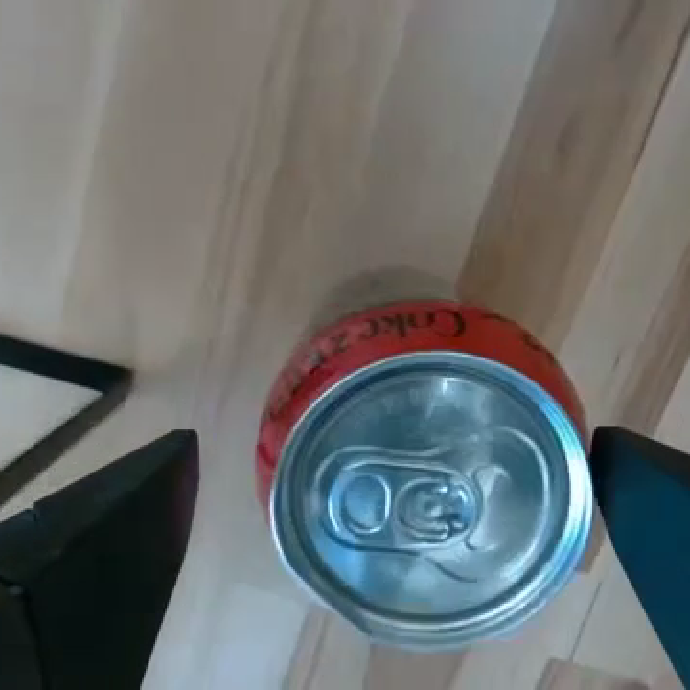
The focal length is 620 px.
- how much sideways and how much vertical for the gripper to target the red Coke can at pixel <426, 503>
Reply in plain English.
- Translate 0.3 cm right and 0.2 cm down.
